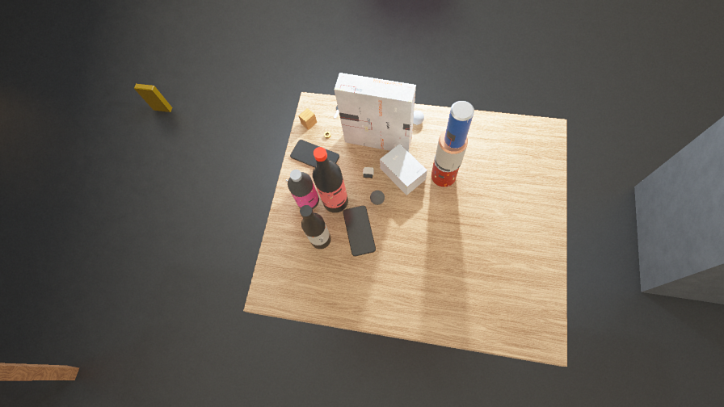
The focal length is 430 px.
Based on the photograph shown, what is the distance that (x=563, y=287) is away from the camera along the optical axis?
1.156 meters

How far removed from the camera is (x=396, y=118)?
116.8cm

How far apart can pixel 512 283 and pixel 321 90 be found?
1629 millimetres

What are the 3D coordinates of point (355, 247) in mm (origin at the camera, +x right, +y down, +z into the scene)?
(-20, 125, 1228)

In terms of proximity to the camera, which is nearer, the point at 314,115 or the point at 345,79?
the point at 345,79

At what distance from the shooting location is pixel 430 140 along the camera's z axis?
1.349 metres

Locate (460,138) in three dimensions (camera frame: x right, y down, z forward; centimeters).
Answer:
(23.8, -15.6, 103.8)

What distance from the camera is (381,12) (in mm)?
2592

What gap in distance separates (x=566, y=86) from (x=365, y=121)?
158.4 cm

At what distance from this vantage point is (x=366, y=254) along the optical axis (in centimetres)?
122.6

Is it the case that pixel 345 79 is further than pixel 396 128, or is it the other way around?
pixel 396 128

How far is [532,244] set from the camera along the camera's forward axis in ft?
3.954

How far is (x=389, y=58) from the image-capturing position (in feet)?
8.072

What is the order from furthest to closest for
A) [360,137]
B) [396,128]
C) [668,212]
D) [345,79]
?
[668,212] > [360,137] > [396,128] > [345,79]

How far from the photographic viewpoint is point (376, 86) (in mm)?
1109

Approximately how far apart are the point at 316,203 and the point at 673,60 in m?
2.233

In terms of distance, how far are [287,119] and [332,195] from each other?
131.2 centimetres

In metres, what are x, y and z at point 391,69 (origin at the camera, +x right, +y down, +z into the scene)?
(0.166, -0.752, 2.430)

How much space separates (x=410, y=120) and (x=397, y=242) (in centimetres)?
34.3

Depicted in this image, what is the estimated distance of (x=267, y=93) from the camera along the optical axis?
7.961 feet

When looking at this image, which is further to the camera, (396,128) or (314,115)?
(314,115)

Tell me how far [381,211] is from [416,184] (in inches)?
5.13

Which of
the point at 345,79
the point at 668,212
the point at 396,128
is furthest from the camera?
the point at 668,212
